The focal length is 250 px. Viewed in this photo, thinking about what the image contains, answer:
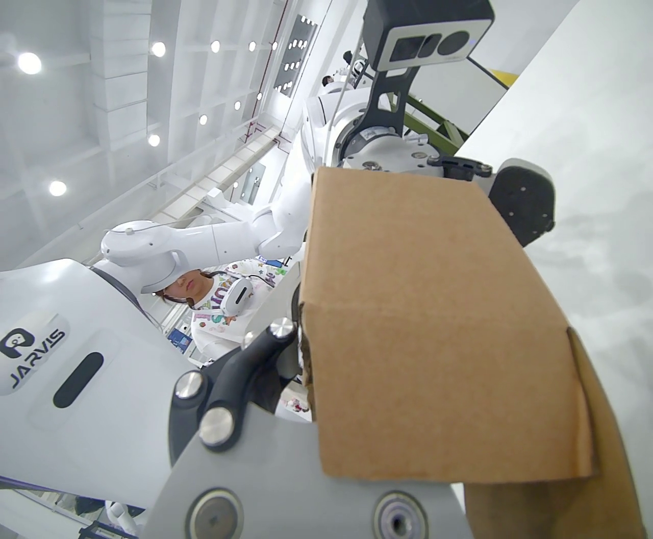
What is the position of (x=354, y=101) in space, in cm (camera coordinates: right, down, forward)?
(3.5, -16.5, 25.8)

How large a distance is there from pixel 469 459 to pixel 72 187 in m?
5.546

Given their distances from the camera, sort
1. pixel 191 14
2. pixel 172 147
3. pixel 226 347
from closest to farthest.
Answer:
pixel 226 347 → pixel 191 14 → pixel 172 147

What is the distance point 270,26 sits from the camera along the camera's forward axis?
5007 millimetres

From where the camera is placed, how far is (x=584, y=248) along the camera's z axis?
0.199 metres

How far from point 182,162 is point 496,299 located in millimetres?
6367

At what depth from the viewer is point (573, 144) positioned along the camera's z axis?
0.799 feet

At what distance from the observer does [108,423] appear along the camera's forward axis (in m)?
0.284

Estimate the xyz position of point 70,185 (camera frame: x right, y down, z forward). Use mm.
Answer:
(-4022, -1100, 3590)

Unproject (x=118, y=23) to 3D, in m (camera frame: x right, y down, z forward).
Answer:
(-2.911, -3.291, 3.068)

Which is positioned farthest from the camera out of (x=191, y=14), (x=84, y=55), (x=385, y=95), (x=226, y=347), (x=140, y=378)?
(x=191, y=14)

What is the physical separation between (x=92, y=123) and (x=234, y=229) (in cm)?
510.2

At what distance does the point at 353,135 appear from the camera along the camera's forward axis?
22.6 centimetres

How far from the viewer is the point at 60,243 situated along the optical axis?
360.0cm

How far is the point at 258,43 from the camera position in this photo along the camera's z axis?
5072mm

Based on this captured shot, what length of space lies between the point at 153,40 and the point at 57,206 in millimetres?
3128

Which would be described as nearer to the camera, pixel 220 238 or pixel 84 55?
pixel 220 238

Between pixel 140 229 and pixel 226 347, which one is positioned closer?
pixel 140 229

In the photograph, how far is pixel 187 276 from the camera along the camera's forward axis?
879mm

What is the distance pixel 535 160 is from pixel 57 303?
2.069ft

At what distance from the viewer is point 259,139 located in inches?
253.47

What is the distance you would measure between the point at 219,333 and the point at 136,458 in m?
0.590
